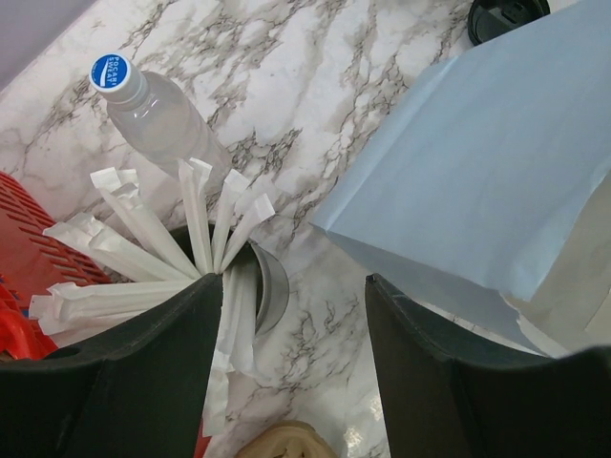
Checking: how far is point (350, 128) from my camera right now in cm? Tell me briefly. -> Roughly 45.0 cm.
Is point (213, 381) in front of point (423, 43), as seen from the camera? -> yes
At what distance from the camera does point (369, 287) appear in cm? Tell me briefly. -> Estimated at 14.0 cm.
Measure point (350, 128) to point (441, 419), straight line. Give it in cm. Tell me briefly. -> approx 41.7 cm
